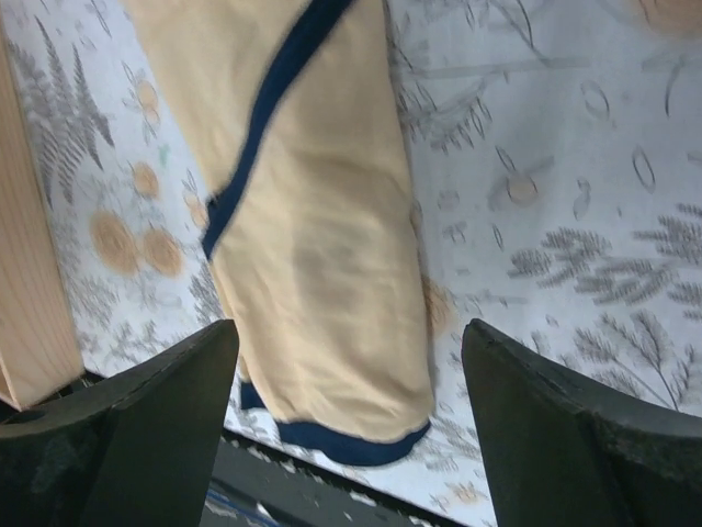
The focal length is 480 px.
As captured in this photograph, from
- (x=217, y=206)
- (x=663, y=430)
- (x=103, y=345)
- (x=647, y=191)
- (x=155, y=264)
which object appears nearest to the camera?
(x=663, y=430)

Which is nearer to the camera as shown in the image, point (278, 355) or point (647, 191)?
point (647, 191)

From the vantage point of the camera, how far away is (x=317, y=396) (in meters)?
0.20

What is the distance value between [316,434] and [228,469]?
0.14m

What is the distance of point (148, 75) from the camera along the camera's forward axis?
0.21 m

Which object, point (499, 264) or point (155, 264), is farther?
point (155, 264)

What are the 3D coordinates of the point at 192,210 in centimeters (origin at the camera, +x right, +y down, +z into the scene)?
(-7.8, -2.6, 23.5)

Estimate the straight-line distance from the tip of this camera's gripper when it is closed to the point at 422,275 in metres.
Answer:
0.05

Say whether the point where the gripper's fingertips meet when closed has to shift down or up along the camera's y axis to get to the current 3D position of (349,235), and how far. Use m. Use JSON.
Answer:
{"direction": "up", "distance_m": 0.030}

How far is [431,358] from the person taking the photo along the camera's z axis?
0.20 meters

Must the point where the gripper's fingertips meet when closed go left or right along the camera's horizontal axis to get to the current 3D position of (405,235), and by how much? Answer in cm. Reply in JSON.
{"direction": "right", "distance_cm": 2.1}

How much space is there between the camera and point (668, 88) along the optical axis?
0.420 feet

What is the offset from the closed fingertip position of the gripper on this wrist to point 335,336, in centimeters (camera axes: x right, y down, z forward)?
(-0.5, 0.9, 4.0)

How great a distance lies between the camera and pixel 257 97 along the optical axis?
160 millimetres

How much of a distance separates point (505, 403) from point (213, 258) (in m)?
0.13

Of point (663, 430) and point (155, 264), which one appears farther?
point (155, 264)

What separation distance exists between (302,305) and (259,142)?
0.07 metres

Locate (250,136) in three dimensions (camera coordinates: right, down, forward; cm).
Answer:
(-3.5, -4.4, 16.6)

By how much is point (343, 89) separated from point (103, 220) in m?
0.19

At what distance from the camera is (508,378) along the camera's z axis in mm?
105

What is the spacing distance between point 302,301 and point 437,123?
84 millimetres

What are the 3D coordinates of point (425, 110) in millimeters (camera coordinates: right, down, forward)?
(25, -52, 162)

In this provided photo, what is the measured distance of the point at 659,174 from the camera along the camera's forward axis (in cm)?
13.6

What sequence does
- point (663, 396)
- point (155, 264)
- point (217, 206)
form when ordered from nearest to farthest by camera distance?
point (663, 396)
point (217, 206)
point (155, 264)

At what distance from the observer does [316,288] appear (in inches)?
7.33

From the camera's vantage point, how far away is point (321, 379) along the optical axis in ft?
0.64
